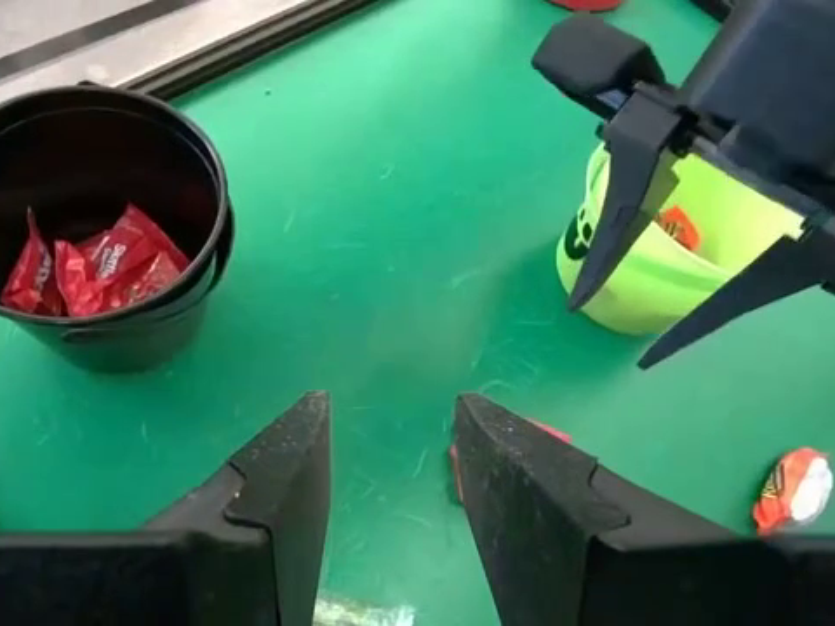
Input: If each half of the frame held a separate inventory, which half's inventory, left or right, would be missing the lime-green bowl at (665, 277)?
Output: Left
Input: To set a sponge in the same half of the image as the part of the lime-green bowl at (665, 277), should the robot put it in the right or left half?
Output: Right
